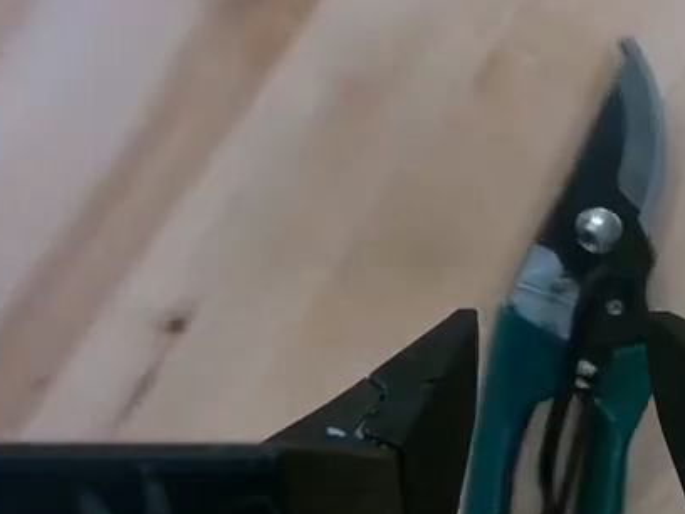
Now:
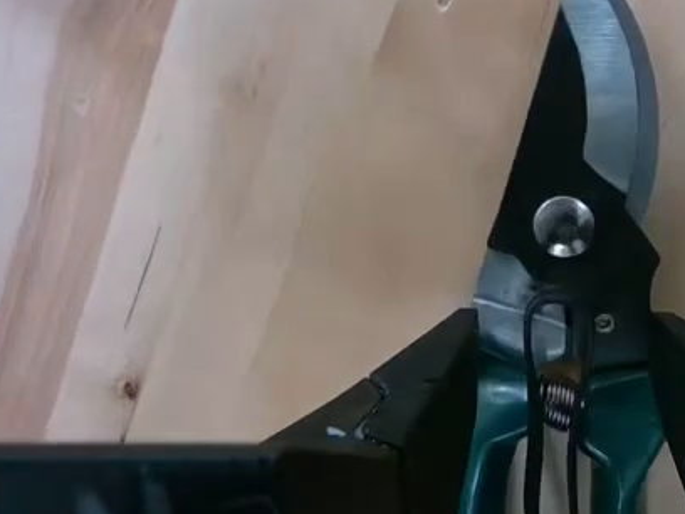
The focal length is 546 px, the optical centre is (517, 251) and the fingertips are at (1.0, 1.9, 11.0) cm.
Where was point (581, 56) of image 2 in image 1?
[626, 109]
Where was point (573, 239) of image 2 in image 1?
[603, 240]
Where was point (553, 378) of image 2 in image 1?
[577, 355]
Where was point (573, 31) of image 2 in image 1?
[622, 95]
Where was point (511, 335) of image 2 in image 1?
[540, 313]
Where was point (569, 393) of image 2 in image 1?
[592, 367]
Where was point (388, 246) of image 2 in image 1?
[441, 236]
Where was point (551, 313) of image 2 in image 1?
[573, 297]
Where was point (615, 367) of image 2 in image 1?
[620, 343]
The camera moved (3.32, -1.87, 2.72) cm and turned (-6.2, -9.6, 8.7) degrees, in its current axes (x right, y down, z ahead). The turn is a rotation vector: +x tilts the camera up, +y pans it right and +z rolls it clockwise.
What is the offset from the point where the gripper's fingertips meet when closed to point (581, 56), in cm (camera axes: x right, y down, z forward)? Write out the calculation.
Same point in image 1: (626, 109)
Lens distortion: small
Without the rotation = (626, 109) rotated by (6.2, 9.6, -8.7) degrees = (701, 12)
Shift in x = 701 − 581 = 120 px
Pixels from centre = 701 − 517 = 184 px
Depth = (focal length × move right − pixels from centre × move ahead) / shift = (546 × 3.32 − 184 × 2.72) / 120 = (1812.72 − 500.48) / 120 = 1312.24 / 120 = 10.9 cm
Right of the camera = (x − centre x) × depth / focal length = (581 − 517) × 10.9 / 546 = 1.3 cm
Down from the camera = (y − centre y) × depth / focal length = (56 − 251) × 10.9 / 546 = -3.9 cm
From the fingertips = (right, down, depth) − fingertips = (1.3, -3.9, 10.9) − (1.0, 1.9, 11.0) = (0.3, -5.8, -0.1) cm
If I closed now, would that point be between the fingertips? no
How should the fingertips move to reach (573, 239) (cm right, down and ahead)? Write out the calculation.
Same point in image 1: (603, 240)
Lens distortion: small
Without the rotation = (603, 240) rotated by (6.2, 9.6, -8.7) degrees = (694, 158)
Shift in x = 694 − 573 = 121 px
Pixels from centre = 694 − 517 = 177 px
Depth = (focal length × move right − pixels from centre × move ahead) / shift = (546 × 3.32 − 177 × 2.72) / 121 = (1812.72 − 481.44) / 121 = 1331.28 / 121 = 11.0 cm
Right of the camera = (x − centre x) × depth / focal length = (573 − 517) × 11.0 / 546 = 1.1 cm
Down from the camera = (y − centre y) × depth / focal length = (239 − 251) × 11.0 / 546 = -0.2 cm
From the fingertips = (right, down, depth) − fingertips = (1.1, -0.2, 11.0) − (1.0, 1.9, 11.0) = (0.1, -2.1, 0.0) cm
If I closed now, would that point be between the fingertips? no
